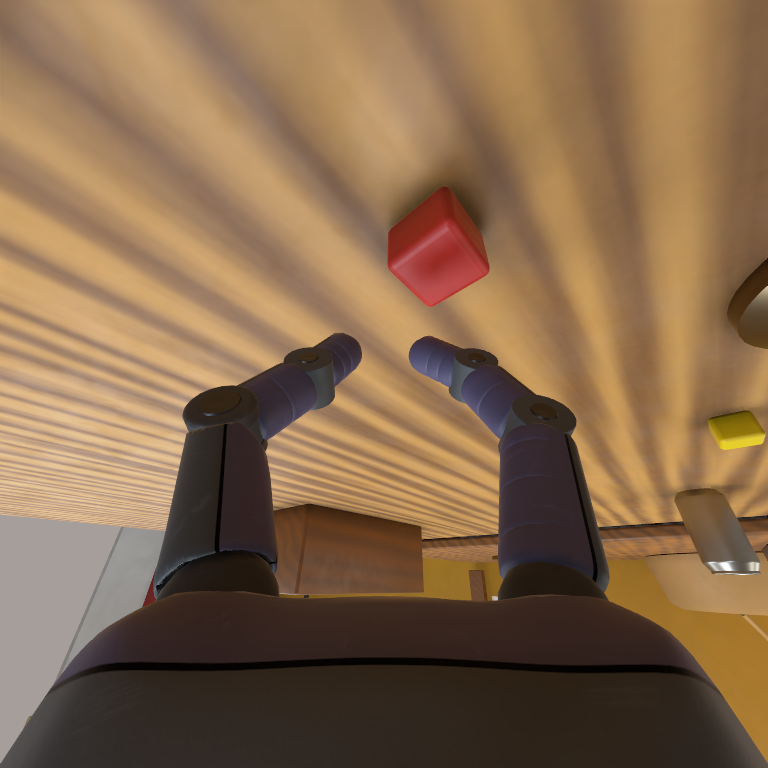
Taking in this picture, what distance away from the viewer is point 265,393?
94 millimetres

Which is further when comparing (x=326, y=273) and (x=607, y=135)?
(x=326, y=273)

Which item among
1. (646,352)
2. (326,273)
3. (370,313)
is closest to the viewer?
(326,273)

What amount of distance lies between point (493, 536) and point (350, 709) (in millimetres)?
1433

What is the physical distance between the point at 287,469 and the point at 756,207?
1.771ft

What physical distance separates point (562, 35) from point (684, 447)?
476mm

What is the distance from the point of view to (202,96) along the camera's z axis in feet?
0.375

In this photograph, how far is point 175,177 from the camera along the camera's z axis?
138mm

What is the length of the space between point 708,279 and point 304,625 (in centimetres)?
25.6

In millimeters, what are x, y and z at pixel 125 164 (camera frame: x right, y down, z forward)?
(-111, -94, 134)

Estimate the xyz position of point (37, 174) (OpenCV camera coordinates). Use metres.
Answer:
(-0.154, -0.093, 0.138)

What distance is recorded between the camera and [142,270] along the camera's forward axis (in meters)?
0.181

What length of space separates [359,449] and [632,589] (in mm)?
2255

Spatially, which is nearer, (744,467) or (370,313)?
(370,313)

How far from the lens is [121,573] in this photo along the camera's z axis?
294.0cm

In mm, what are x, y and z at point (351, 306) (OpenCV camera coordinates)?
(-21, -50, 201)

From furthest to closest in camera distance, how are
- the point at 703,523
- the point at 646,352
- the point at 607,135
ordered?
the point at 703,523
the point at 646,352
the point at 607,135

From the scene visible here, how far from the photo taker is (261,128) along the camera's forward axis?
122mm

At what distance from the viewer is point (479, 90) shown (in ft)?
0.366

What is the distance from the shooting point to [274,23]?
9.9 centimetres

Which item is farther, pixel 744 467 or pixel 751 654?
pixel 751 654

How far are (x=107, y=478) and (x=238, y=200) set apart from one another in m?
0.678

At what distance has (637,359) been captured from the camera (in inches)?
9.54
